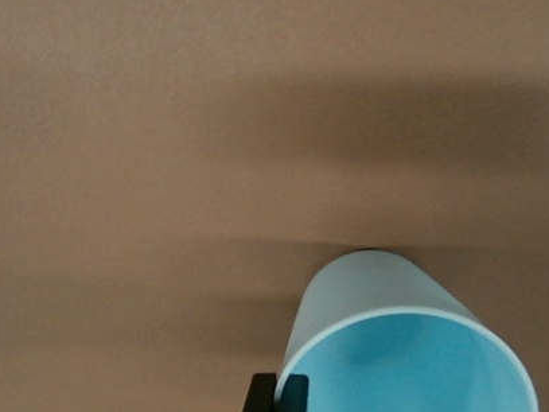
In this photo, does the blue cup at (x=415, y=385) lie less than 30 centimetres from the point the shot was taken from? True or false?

true

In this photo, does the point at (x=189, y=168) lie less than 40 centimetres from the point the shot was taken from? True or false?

true

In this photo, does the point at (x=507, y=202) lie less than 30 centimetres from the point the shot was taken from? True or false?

true

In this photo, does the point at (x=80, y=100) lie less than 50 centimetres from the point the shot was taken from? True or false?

true

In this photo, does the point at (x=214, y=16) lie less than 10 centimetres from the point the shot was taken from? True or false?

false

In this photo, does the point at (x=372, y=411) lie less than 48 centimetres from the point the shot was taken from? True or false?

true

